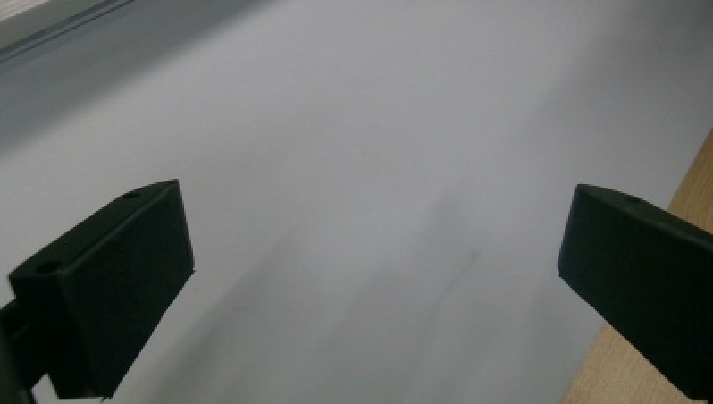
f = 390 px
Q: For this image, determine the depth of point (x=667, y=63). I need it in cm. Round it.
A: 20 cm.
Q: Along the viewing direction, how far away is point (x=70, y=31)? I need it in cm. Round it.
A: 17 cm.
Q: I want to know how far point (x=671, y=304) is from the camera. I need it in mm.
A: 62 mm.
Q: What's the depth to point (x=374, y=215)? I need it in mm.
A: 136 mm.
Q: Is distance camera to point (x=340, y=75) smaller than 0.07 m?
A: No.
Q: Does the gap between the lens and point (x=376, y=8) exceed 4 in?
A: Yes.
